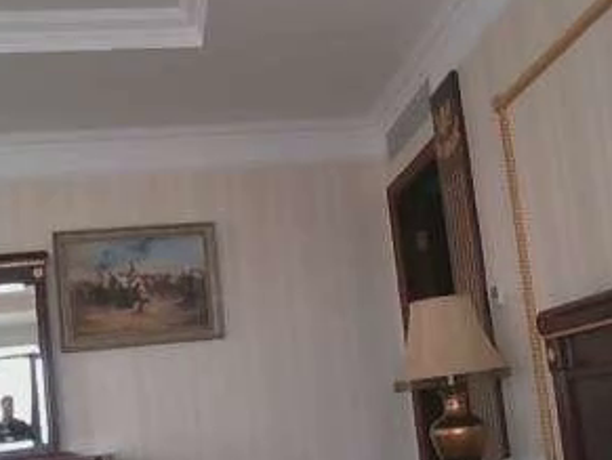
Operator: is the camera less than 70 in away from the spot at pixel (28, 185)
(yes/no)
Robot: No.
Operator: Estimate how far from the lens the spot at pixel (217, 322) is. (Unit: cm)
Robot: Approximately 412.4 cm.
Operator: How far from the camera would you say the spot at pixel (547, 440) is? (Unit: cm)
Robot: Approximately 266.9 cm.
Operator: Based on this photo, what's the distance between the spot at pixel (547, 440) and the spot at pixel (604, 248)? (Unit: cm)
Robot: Approximately 74.6 cm.
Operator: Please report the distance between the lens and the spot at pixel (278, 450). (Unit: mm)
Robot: Approximately 4017 mm.
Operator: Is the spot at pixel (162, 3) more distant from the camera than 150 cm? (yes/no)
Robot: Yes.
